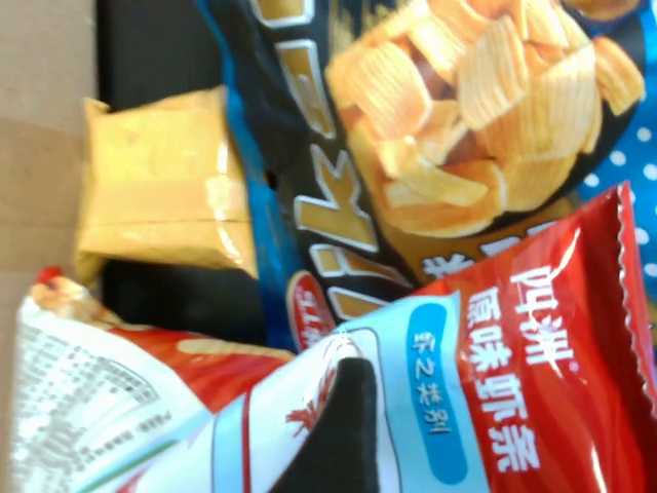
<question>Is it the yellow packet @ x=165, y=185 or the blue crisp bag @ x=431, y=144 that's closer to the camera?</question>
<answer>The blue crisp bag</answer>
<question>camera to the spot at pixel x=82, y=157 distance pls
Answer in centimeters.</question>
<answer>28.3 cm</answer>
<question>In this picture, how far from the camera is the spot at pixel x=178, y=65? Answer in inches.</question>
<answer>10.8 in</answer>
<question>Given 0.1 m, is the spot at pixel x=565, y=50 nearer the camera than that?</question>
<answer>No</answer>
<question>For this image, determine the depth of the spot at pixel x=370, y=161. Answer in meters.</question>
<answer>0.161 m</answer>
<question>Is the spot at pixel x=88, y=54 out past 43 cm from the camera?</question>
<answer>No</answer>
